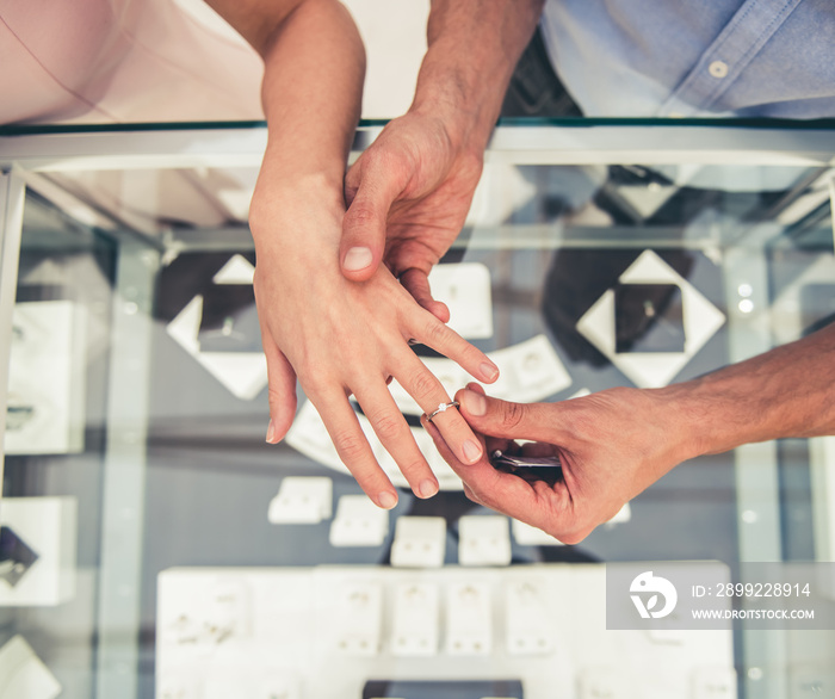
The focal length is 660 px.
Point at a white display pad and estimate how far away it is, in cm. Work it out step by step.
Position in the image: (376, 622)
Endpoints: (156, 626), (729, 645)
Span in pixels = sqrt((729 - 156)**2 + (645 - 626)**2) = 573 px
Actual span ~ 43.7 cm
Distance from the camera = focal length * actual span / span in pixels = 660 * 43.7 / 573 = 50.3 cm
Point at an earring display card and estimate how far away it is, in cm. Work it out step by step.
Position in the image: (636, 326)
Endpoints: (585, 336), (717, 308)
Span in pixels = sqrt((717 - 585)**2 + (336 - 308)**2) = 135 px
Actual span ~ 10.8 cm
Distance from the camera = focal length * actual span / span in pixels = 660 * 10.8 / 135 = 52.8 cm
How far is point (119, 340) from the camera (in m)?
0.550
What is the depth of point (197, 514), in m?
0.534
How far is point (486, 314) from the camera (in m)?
0.533
